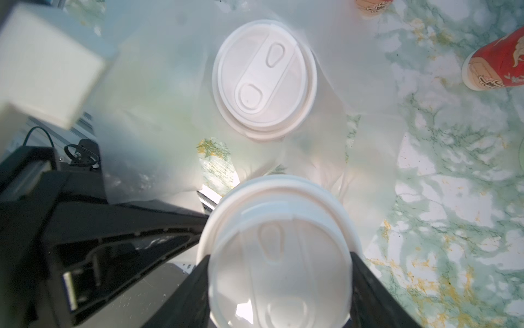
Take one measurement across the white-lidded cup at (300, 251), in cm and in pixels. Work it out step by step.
Real size ≈ 8.3 cm
Endpoints: (197, 251), (362, 251)
Size in the image = 362 - 197 = 165 px
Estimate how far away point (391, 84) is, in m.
0.302
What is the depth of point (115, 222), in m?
0.092
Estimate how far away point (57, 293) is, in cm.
8.3
